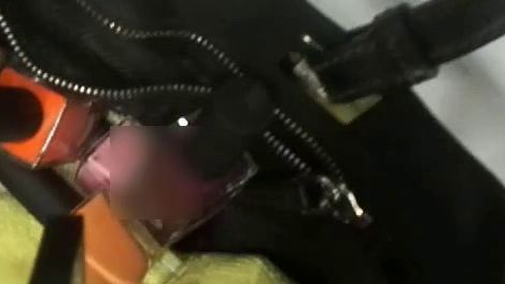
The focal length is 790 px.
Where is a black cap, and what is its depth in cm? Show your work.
Position in the image: (228, 125)
Edge pixels: (203, 109), (249, 144)
Size in pixels = sqrt((249 - 203)**2 + (144 - 109)**2) = 58 px
Real size ~ 1.6 cm
Depth = focal length * real size / size in pixels = 790 * 1.6 / 58 = 21.8 cm
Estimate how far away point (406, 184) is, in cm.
21.0
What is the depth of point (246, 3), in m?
0.202
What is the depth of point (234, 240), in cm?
27.5
